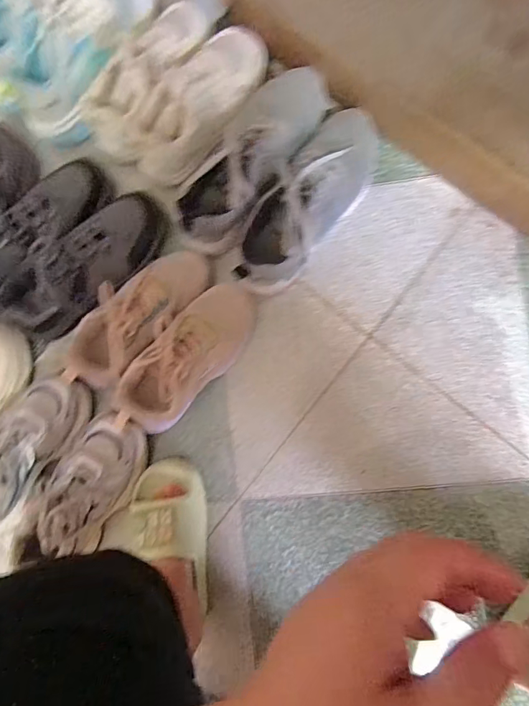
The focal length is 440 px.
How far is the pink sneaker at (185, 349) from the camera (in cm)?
61.1
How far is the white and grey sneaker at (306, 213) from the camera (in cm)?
59.5
